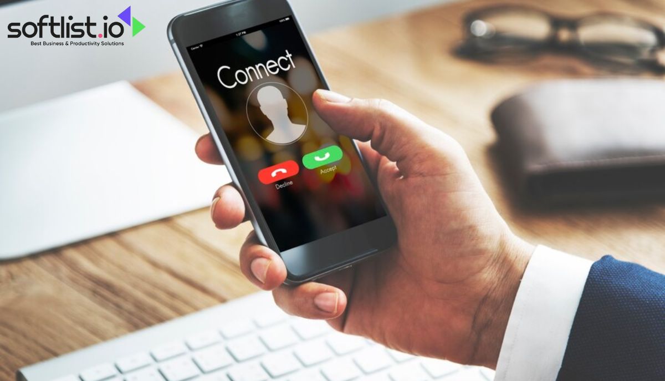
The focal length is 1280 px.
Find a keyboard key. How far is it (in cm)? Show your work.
Location: (213, 358)
Edges: (194, 360), (230, 356)
Span in the image = √((230 - 194)² + (360 - 356)²) = 36 px
Actual span ≈ 1.5 cm
Distance = focal length × actual span / span in the image = 1280 × 1.5 / 36 = 53.3 cm
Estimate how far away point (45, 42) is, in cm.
57.3
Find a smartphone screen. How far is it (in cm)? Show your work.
Location: (285, 135)
Edges: (230, 35), (336, 232)
Span in the image = √((336 - 230)² + (232 - 35)²) = 224 px
Actual span ≈ 9.7 cm
Distance = focal length × actual span / span in the image = 1280 × 9.7 / 224 = 55.4 cm
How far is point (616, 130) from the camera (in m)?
0.650
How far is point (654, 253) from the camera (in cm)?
62.1
